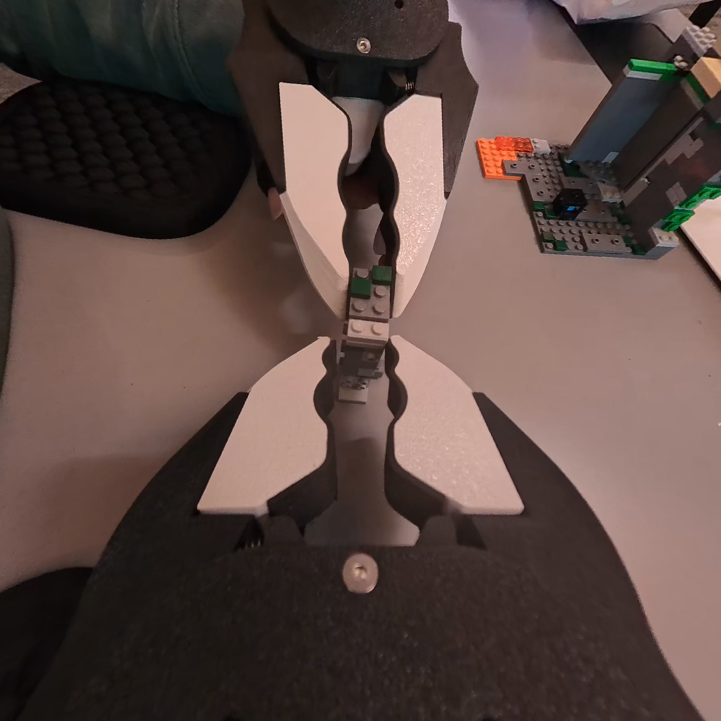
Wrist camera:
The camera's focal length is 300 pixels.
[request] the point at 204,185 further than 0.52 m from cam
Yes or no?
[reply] no
